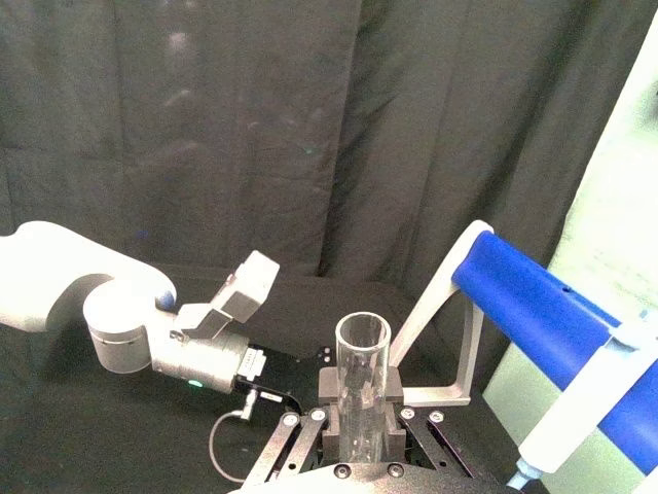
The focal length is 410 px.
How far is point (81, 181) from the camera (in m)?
0.72
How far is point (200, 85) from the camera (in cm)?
67.5
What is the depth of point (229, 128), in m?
0.71
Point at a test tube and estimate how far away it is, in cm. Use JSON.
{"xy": [362, 331], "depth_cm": 15.8}
